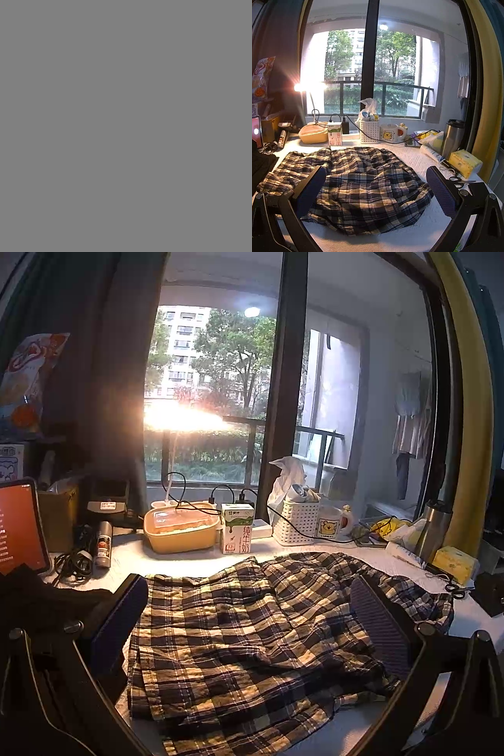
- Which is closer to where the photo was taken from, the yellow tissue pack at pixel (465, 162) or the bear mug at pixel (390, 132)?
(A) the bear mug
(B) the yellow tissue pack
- B
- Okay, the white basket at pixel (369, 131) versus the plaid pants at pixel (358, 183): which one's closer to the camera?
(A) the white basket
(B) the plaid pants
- B
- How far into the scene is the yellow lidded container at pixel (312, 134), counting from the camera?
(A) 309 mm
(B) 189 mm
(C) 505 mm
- C
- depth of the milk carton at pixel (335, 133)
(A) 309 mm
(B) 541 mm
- B
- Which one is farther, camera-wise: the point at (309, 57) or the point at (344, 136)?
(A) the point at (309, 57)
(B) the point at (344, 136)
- A
